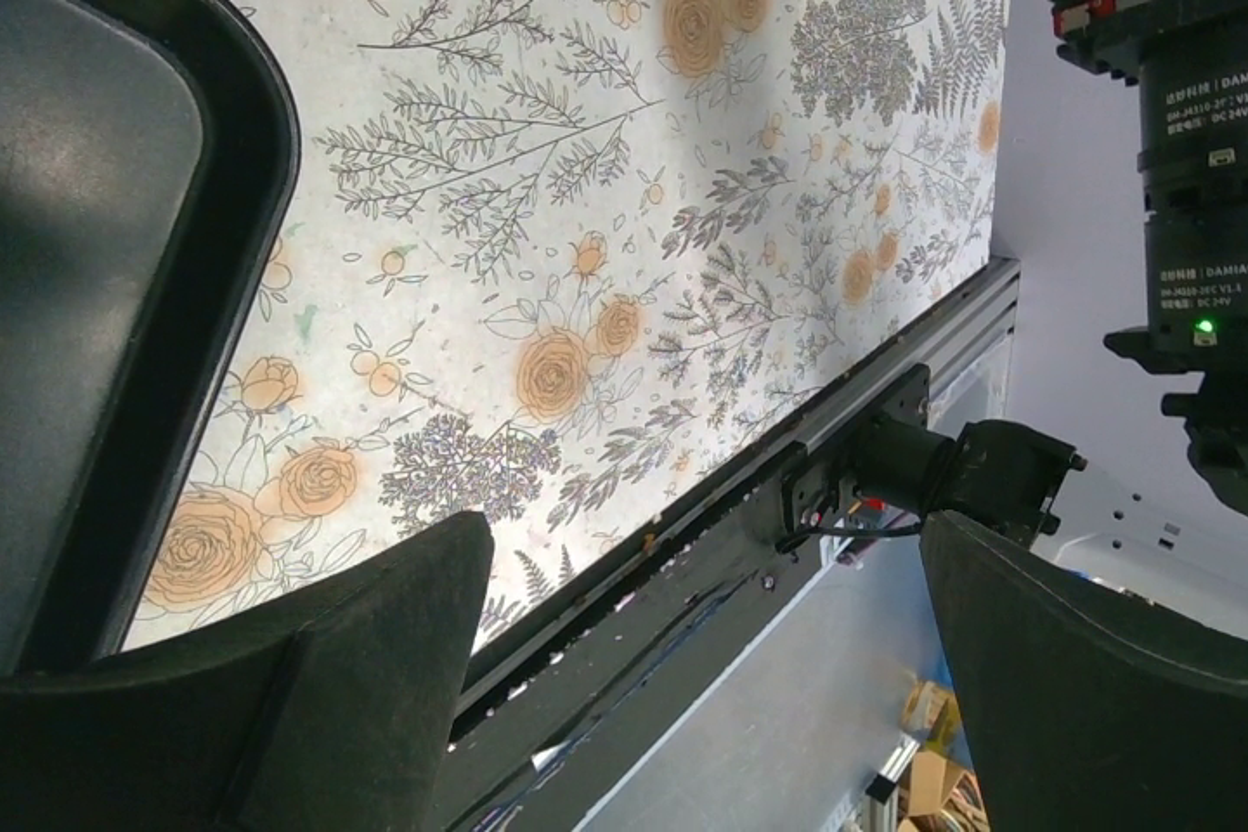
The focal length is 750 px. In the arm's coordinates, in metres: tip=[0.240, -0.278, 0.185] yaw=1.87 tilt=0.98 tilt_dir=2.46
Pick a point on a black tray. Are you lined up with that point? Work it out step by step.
Black tray: pixel (137, 111)
Where the gripper would land, going straight down: (317, 355)
Error right in the image ≈ -0.033 m
Error up in the image ≈ 0.076 m
Image right, in the arm's axes = (cos(yaw), sin(yaw)) = (cos(1.87), sin(1.87)) = (-0.295, 0.956)
Image up, in the arm's axes = (-sin(yaw), cos(yaw)) = (-0.956, -0.295)
Move = error right × image right + error up × image up = -0.033 × (-0.295, 0.956) + 0.076 × (-0.956, -0.295) = (-0.063, -0.054) m
New position = tip + move = (0.240, -0.278) + (-0.063, -0.054) = (0.177, -0.332) m
Length of the move = √((-0.063)² + (-0.054)²) = 0.083 m
Lined up (within 0.02 m)? 0.083 ≥ 0.02, so no
